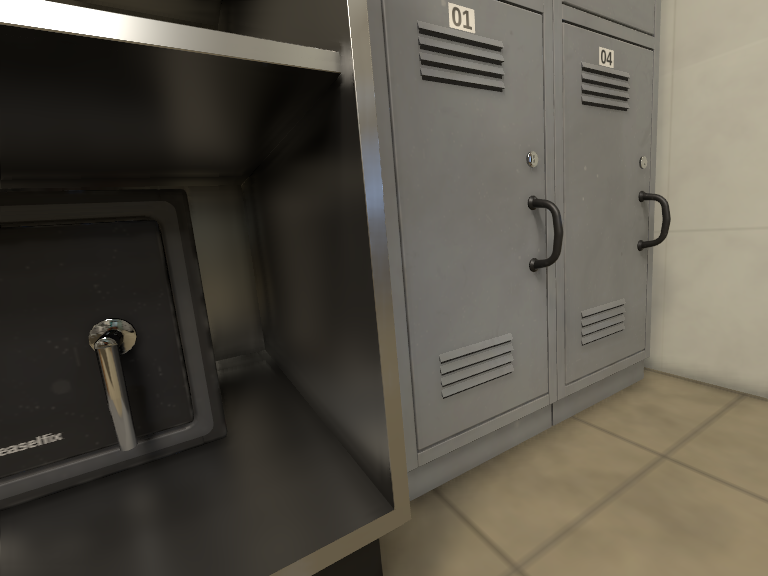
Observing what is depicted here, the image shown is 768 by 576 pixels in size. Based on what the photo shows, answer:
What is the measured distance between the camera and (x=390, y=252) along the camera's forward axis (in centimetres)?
40.2

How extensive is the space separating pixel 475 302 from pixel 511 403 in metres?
0.176

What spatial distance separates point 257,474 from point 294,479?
43mm

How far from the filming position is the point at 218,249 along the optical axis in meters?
0.714

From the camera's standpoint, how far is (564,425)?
60.1 cm

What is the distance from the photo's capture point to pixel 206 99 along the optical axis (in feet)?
0.946

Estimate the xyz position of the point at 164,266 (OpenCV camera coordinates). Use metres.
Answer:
(-0.240, -0.024, 0.388)

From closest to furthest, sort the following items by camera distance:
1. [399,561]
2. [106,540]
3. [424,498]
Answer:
1. [106,540]
2. [399,561]
3. [424,498]

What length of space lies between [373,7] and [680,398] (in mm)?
798

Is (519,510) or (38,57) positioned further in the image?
(519,510)

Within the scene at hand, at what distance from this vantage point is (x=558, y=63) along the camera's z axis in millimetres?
509

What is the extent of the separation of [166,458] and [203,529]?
0.144 m

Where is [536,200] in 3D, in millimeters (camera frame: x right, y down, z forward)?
(215, -123, 498)

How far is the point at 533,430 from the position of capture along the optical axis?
0.577 metres

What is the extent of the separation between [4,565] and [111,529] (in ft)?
0.230

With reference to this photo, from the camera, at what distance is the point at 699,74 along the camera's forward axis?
641 millimetres

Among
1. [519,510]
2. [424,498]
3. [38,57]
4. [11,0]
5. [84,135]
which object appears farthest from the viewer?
[424,498]

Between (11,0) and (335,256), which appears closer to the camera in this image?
(11,0)

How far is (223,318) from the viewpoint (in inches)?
28.78

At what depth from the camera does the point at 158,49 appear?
8.30 inches

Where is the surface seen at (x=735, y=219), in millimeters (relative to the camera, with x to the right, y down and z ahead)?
(624, -122, 629)

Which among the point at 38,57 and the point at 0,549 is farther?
the point at 0,549

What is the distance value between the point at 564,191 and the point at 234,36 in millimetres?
490
